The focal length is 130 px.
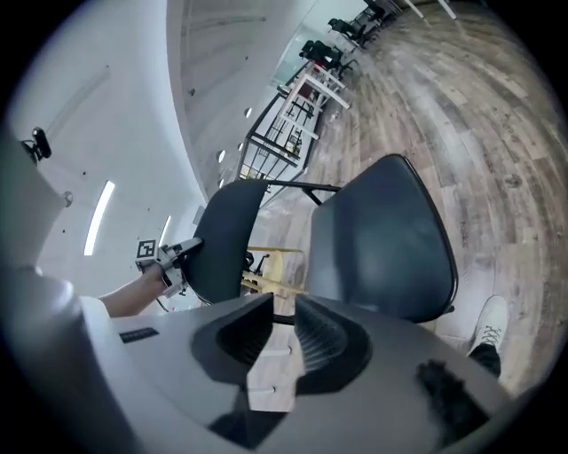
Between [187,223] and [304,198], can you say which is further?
[187,223]

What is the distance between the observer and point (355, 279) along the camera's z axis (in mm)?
275

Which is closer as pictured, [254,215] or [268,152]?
[254,215]

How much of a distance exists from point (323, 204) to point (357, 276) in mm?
300

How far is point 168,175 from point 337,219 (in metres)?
5.18

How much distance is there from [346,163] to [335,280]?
1131 mm

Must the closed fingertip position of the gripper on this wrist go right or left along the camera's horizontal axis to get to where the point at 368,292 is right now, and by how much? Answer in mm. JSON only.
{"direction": "right", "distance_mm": 176}

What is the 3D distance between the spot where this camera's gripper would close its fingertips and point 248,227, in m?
0.33

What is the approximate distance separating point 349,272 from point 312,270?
0.15 metres

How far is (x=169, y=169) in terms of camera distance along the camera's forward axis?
3.06m

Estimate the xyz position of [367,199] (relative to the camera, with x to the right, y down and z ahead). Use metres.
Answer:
(0.209, -0.069, 0.313)

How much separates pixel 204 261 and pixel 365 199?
473 mm

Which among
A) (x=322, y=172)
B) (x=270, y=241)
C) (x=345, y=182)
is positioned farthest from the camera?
(x=270, y=241)

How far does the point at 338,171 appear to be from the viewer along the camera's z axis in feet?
3.83

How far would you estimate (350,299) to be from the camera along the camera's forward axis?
267 mm

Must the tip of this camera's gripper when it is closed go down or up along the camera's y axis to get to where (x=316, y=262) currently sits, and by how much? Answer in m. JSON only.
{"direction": "down", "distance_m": 0.064}

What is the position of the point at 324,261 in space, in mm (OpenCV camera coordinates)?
(113, 106, 392)

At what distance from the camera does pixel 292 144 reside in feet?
7.22

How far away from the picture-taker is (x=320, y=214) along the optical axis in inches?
19.35

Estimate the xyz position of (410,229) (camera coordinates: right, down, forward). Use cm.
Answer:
(23.3, 0.5, 20.0)

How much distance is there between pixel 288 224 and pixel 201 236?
4.717 feet

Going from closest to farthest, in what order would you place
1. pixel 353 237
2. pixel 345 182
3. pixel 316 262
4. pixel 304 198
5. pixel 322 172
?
pixel 353 237, pixel 316 262, pixel 345 182, pixel 322 172, pixel 304 198

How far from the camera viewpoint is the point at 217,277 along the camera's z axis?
325mm

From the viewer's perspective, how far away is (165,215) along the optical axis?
13.094 feet

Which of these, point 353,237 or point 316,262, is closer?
point 353,237

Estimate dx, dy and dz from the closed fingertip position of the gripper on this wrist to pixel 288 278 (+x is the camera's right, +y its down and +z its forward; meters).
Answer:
(0.024, 0.475, 1.184)

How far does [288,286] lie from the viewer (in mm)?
823
